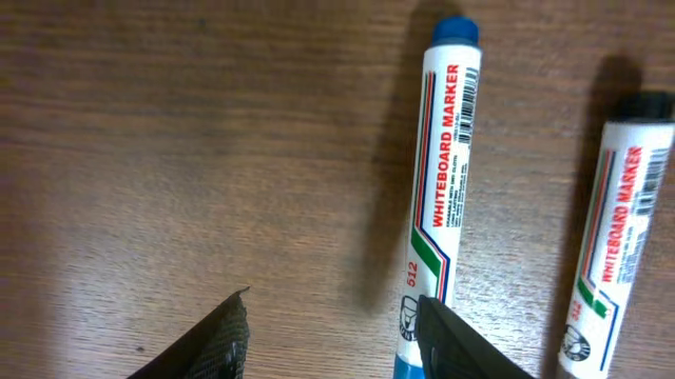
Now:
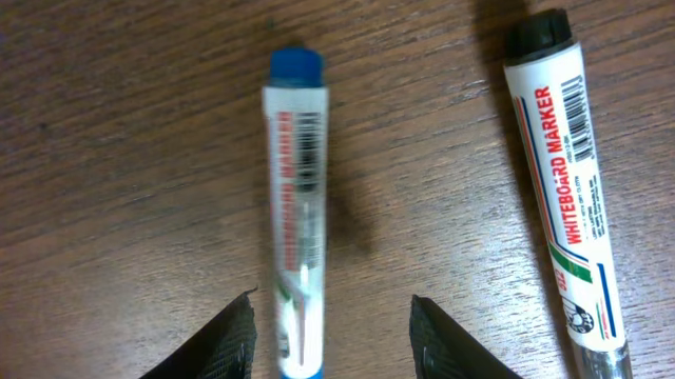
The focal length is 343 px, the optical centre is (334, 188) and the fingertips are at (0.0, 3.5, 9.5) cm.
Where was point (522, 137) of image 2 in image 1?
[595, 183]
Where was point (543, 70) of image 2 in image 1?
[643, 133]
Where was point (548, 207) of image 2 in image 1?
[595, 245]
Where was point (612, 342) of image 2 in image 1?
[598, 374]
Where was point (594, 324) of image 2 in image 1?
[589, 355]
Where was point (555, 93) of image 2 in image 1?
[644, 155]
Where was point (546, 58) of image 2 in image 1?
[649, 125]
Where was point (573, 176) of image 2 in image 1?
[628, 225]
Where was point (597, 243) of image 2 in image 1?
[622, 288]
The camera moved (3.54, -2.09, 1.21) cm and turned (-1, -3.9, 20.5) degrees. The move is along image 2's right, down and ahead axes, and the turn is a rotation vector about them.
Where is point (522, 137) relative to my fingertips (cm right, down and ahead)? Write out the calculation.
Match in image 1: (595, 183)
Lens distortion: small
With the camera's turn undone = (595, 183) rotated by (1, 3.9, -20.5) degrees = (613, 76)
Disparity in x = 613 - 522 = 91 px
Pixels from centre = 613 - 334 = 279 px
Depth = (focal length * move right - pixels from centre * move ahead) / disparity = (343 * 3.54 - 279 * 1.21) / 91 = (1214.22 - 337.59) / 91 = 876.63 / 91 = 9.6 cm
Right of the camera = (x - centre x) * depth / focal length = (522 - 334) * 9.6 / 343 = 5.3 cm
Down from the camera = (y - centre y) * depth / focal length = (137 - 188) * 9.6 / 343 = -1.4 cm
Offset = (right, down, depth) - fingertips = (5.3, -1.4, 9.6) - (0.0, 3.5, 9.5) = (5.3, -4.9, 0.1) cm
Would closing now pinch that exact spot? no
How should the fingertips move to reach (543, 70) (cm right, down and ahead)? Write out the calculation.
Match in image 1: (643, 133)
Lens distortion: small
With the camera's turn undone = (643, 133) rotated by (1, 3.9, -20.5) degrees = (646, 7)
Disparity in x = 646 - 543 = 103 px
Pixels from centre = 646 - 334 = 312 px
Depth = (focal length * move right - pixels from centre * move ahead) / disparity = (343 * 3.54 - 312 * 1.21) / 103 = (1214.22 - 377.52) / 103 = 836.7 / 103 = 8.1 cm
Right of the camera = (x - centre x) * depth / focal length = (543 - 334) * 8.1 / 343 = 4.9 cm
Down from the camera = (y - centre y) * depth / focal length = (70 - 188) * 8.1 / 343 = -2.8 cm
Offset = (right, down, depth) - fingertips = (4.9, -2.8, 8.1) - (0.0, 3.5, 9.5) = (4.9, -6.3, -1.4) cm
Would closing now pinch that exact spot? no
